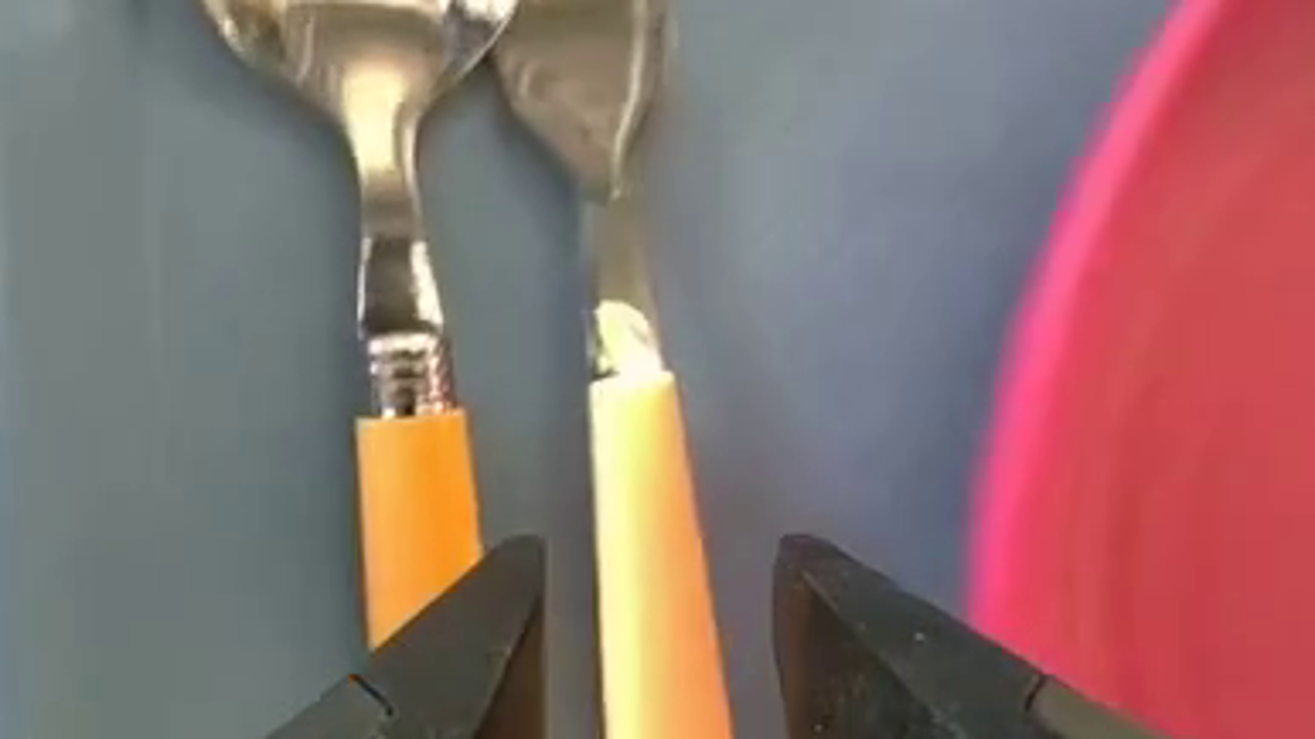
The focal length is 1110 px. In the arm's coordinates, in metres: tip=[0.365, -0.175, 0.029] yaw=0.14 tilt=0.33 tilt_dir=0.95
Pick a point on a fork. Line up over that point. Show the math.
Fork: at (635, 389)
Going straight down, the gripper lands at: (616, 539)
Offset right in the picture ≈ 0.002 m
Offset up in the picture ≈ 0.017 m
Picture right, in the arm's axes = (cos(yaw), sin(yaw)) = (cos(0.14), sin(0.14)) = (0.990, 0.140)
Picture up, in the arm's axes = (-sin(yaw), cos(yaw)) = (-0.140, 0.990)
Move = offset right × picture right + offset up × picture up = 0.002 × (0.990, 0.140) + 0.017 × (-0.140, 0.990) = (0.000, 0.017) m
Goal = tip + move = (0.365, -0.175) + (0.000, 0.017) = (0.365, -0.158) m
Length of the move = √(0.000² + 0.017²) = 0.017 m
Lined up before moving (within 0.02 m)? 0.017 < 0.02, so yes
